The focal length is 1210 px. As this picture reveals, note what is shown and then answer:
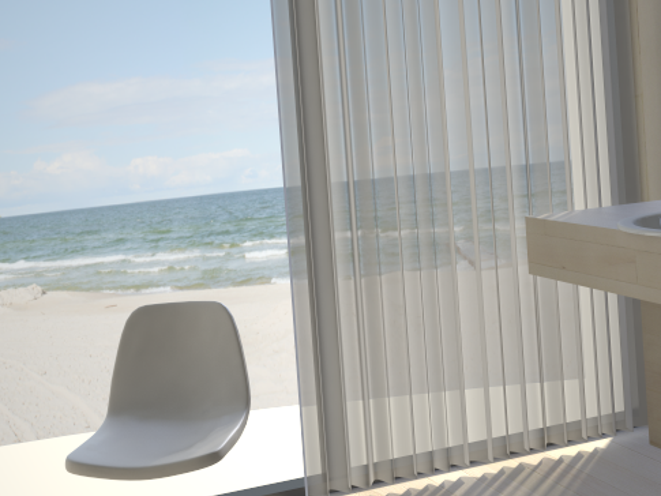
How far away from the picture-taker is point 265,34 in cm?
1357

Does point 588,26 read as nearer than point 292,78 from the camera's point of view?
No

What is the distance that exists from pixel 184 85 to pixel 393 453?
10302 millimetres

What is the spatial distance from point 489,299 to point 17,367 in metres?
10.6

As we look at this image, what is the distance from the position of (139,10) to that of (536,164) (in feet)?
33.7

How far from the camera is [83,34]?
13.3 m

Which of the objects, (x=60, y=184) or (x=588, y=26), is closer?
(x=588, y=26)

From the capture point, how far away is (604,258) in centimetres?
324

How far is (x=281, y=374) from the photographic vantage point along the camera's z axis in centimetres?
1404

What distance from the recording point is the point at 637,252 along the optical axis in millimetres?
3086

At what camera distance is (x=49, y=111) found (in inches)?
523

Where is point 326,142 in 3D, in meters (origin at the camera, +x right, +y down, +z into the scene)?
(-0.01, -0.30, 3.46)

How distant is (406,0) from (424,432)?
129 cm

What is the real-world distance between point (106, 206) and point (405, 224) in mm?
10277

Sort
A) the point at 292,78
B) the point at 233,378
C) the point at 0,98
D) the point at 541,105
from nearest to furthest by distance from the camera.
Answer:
the point at 233,378
the point at 292,78
the point at 541,105
the point at 0,98

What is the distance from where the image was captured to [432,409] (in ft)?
12.2

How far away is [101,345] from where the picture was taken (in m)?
13.7

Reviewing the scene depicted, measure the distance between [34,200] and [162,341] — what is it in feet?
34.6

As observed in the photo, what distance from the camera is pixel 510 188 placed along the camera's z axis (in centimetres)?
368

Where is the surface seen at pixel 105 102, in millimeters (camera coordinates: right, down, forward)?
(-2453, -1597, 13395)

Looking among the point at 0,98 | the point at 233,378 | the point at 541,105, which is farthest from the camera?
the point at 0,98

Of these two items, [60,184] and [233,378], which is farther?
[60,184]

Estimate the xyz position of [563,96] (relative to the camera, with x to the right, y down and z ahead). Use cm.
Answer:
(73, -47, 370)
